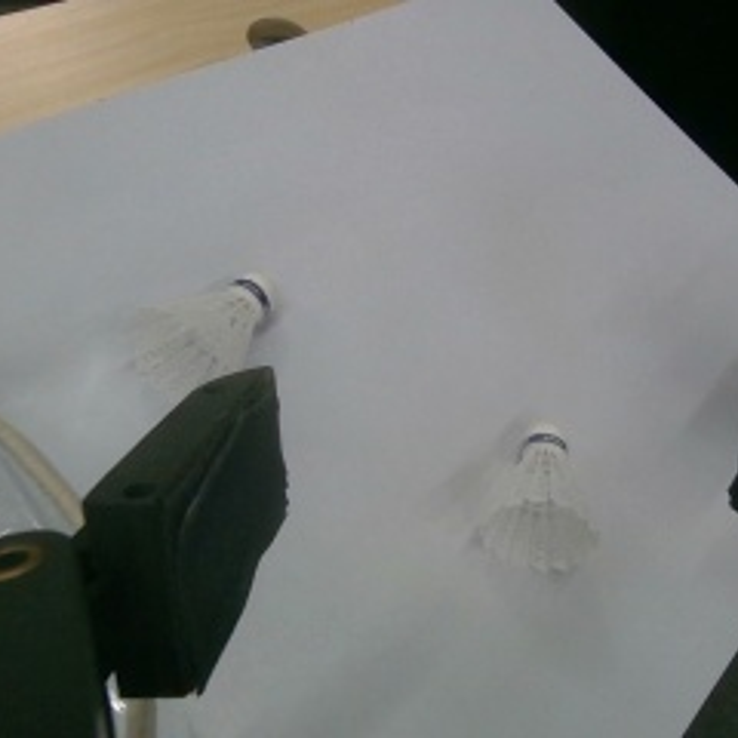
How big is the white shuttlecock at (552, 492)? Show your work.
True size ≈ 6.8 cm
Edge pixels: (526, 565), (568, 449)
Size in the image = √((568 − 526)² + (565 − 449)²) = 123 px
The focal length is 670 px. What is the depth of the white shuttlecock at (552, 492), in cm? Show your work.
Depth = focal length × true size / size in the image = 670 × 6.8 / 123 = 37.0 cm
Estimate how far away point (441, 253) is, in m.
0.441
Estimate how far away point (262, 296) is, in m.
0.360
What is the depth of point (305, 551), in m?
0.335
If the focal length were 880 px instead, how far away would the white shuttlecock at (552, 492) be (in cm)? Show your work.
Depth = focal length × true size / size in the image = 880 × 6.8 / 123 = 48.7 cm
